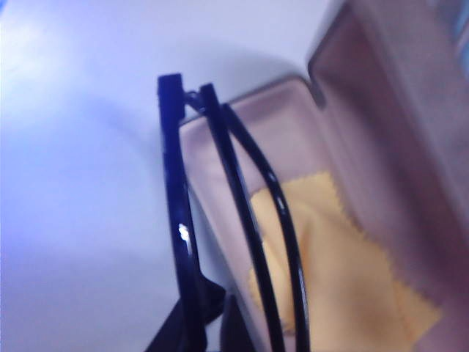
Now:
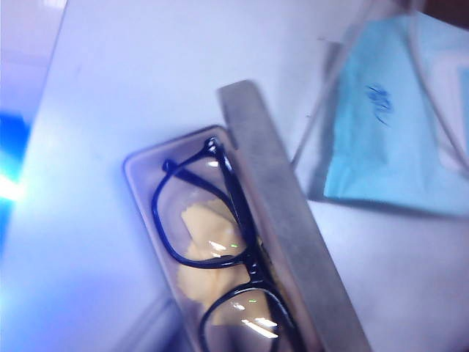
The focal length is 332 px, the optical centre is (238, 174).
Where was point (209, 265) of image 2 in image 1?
moved
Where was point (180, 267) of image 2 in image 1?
moved
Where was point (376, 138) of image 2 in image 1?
out of view
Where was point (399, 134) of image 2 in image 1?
out of view
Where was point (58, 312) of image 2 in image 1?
out of view
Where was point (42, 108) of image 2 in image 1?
out of view
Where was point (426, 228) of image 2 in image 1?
out of view
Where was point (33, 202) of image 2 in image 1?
out of view
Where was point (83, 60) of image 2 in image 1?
out of view
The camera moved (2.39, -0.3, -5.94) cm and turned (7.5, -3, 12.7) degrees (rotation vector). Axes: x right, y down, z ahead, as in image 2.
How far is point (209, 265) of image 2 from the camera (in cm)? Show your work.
In image 1: it moved, so can't triangulate
Depth ≈ 18.5 cm
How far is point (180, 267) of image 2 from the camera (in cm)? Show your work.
In image 1: it moved, so can't triangulate
Depth ≈ 19.2 cm
